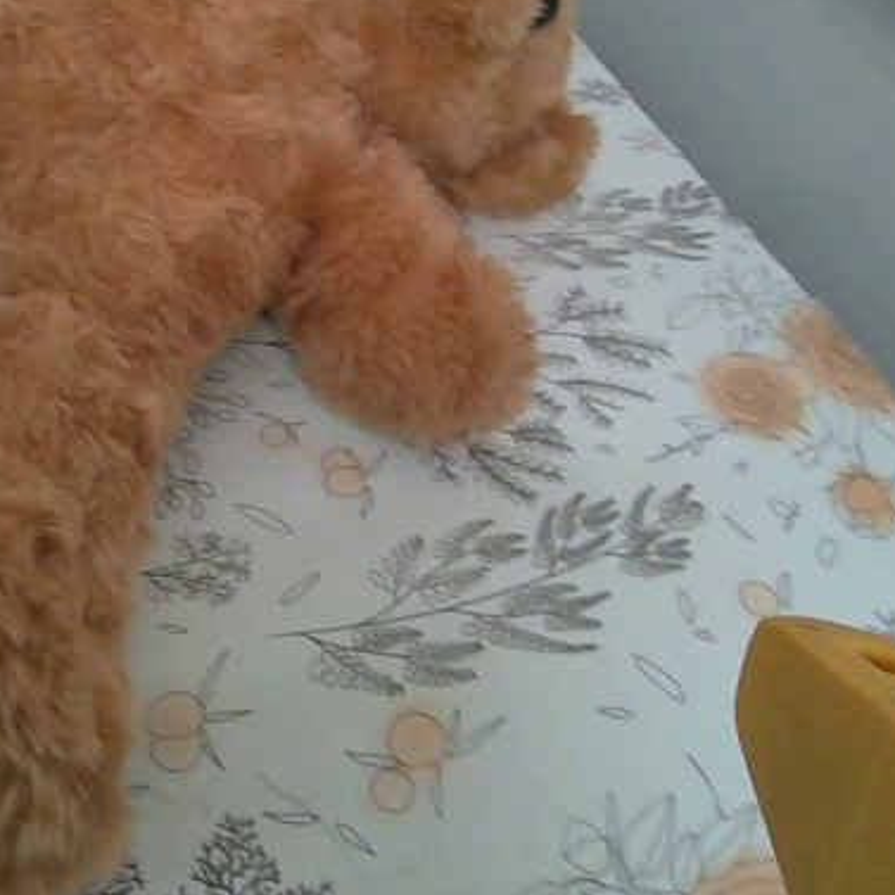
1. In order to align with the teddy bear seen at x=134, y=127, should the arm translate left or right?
left
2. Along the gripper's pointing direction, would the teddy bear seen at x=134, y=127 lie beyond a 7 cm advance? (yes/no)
yes
